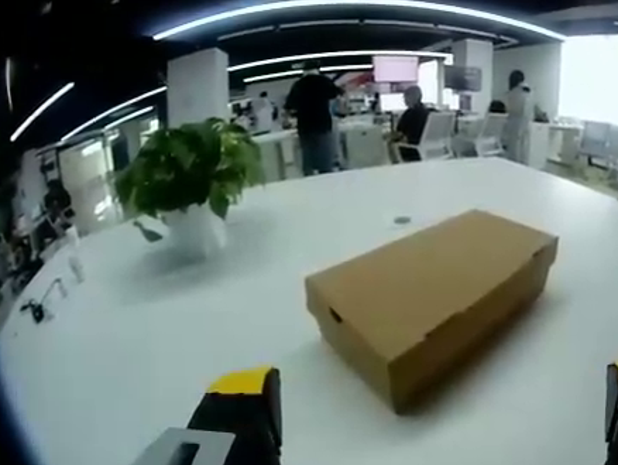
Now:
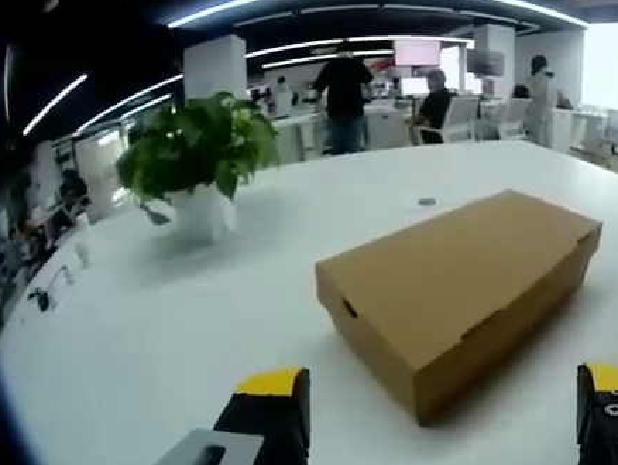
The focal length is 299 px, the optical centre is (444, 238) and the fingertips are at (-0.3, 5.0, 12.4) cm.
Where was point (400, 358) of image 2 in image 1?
[379, 356]
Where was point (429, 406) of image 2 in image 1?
[405, 396]
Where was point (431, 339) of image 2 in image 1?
[404, 337]
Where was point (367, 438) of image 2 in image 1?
[351, 427]
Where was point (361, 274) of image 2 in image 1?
[346, 287]
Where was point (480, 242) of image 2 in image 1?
[446, 258]
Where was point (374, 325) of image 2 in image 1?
[356, 329]
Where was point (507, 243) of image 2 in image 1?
[469, 258]
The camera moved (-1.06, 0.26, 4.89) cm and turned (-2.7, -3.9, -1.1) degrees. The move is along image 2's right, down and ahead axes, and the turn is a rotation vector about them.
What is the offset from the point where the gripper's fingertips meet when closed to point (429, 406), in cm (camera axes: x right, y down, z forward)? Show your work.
Match in image 1: (405, 396)
Lens distortion: large, but it mostly cancels out here
Without the rotation = (405, 396) rotated by (2.7, 3.9, 1.1) degrees = (423, 377)
Shift in y = 377 - 406 = -29 px
Pixels from centre = 377 - 238 = 139 px
Depth = (focal length * move down - pixels from centre * move ahead) / shift = (299 * 0.26 - 139 * 4.89) / (-29) = (77.74 - 679.71) / (-29) = -601.97 / (-29) = 20.8 cm
Right of the camera: about -1.2 cm
Down from the camera: about 13.2 cm
Offset = (right, down, depth) - fingertips = (-1.2, 13.2, 20.8) - (-0.3, 5.0, 12.4) = (-0.9, 8.2, 8.4) cm
If I closed now, would that point be between the fingertips? no
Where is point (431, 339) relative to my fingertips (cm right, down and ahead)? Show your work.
Match in image 1: (404, 337)
Lens distortion: too large to triangulate
Depth: about 18.8 cm
Right of the camera: about -0.8 cm
Down from the camera: about 6.6 cm
Offset = (right, down, depth) - fingertips = (-0.8, 6.6, 18.8) - (-0.3, 5.0, 12.4) = (-0.5, 1.6, 6.4) cm
If I closed now, would that point be between the fingertips? no
